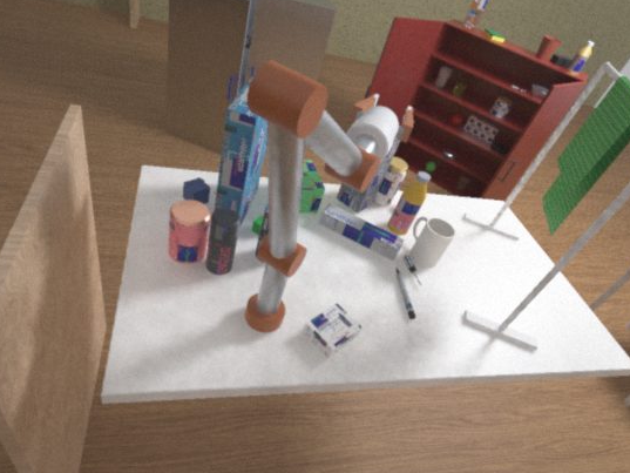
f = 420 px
> how far away is the cube seen at x=196, y=190 from the camera in this shot
[A] 0.932 metres [B] 1.673 metres [C] 3.004 metres [D] 0.519 metres
[A] 0.932 metres
> For the mug seen at x=431, y=242 and the box seen at x=332, y=330, which is farther from the camera?
[A] the box [B] the mug
[B] the mug
> In this image, is the can seen at x=188, y=231 over 2 metres away from the camera?
[A] Yes [B] No
[B] No
> How far would I have to move to get from the can seen at x=188, y=231 to pixel x=153, y=378 in a straight line?
[A] 0.564 metres [B] 0.119 metres [C] 0.259 metres [D] 0.055 metres
[C] 0.259 metres
> Estimate the real-world distance between the box seen at x=332, y=330 and the cube seen at x=196, y=190.
[A] 0.708 metres [B] 1.147 metres [C] 0.437 metres
[C] 0.437 metres
> How much distance separates the camera from pixel x=153, y=378?
[A] 0.381 metres [B] 0.641 metres
[B] 0.641 metres
> Can you estimate how far the mug seen at x=431, y=242 is from pixel x=280, y=88?
[A] 0.663 metres [B] 0.435 metres
[A] 0.663 metres
